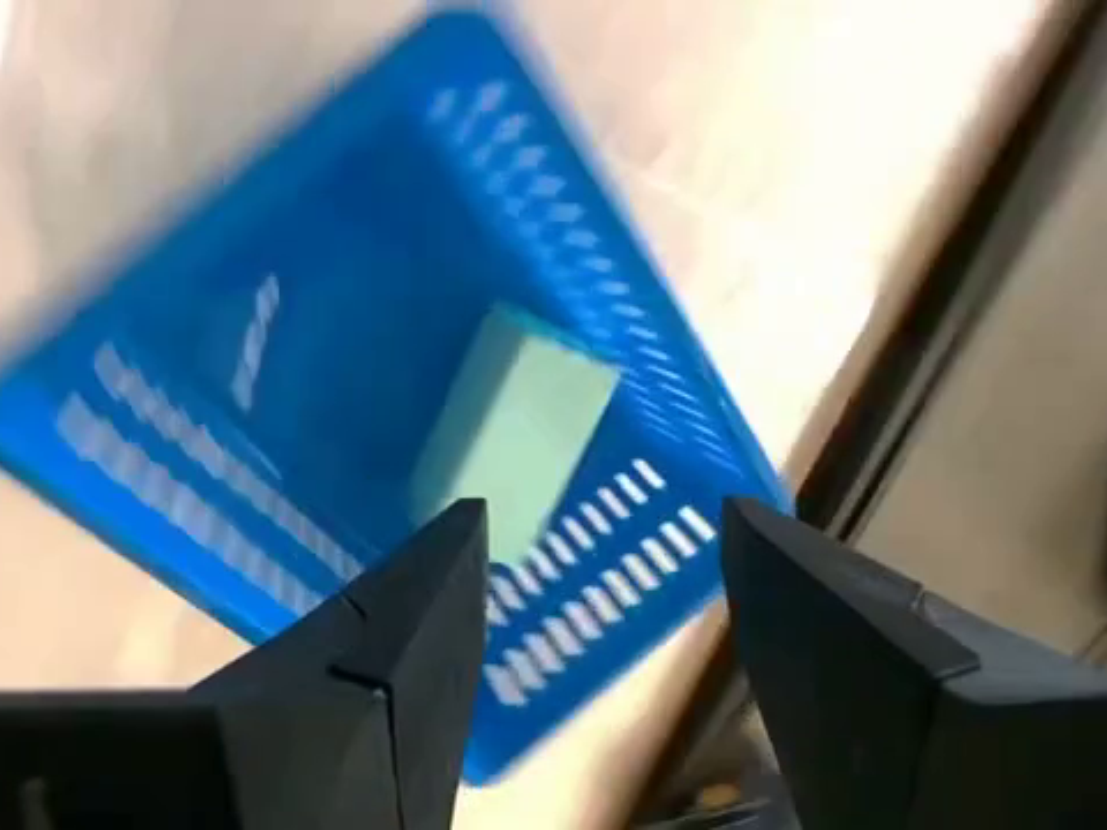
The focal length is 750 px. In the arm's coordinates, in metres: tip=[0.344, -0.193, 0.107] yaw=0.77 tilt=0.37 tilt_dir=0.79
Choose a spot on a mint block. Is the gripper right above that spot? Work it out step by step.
Mint block: at (538, 416)
Going straight down, the gripper lands at: (440, 342)
Offset right in the picture ~ 0.019 m
Offset up in the picture ~ -0.016 m
Picture right, in the arm's axes = (cos(yaw), sin(yaw)) = (cos(0.77), sin(0.77)) = (0.718, 0.696)
Picture up, in the arm's axes = (-sin(yaw), cos(yaw)) = (-0.696, 0.718)
Move = offset right * picture right + offset up * picture up = 0.019 * (0.718, 0.696) + (-0.016) * (-0.696, 0.718) = (0.025, 0.002) m
New position = tip + move = (0.344, -0.193) + (0.025, 0.002) = (0.369, -0.191) m
Distance to move = sqrt(0.025**2 + 0.002**2) = 0.025 m
Lined up (within 0.02 m)? 0.025 >= 0.02, so no
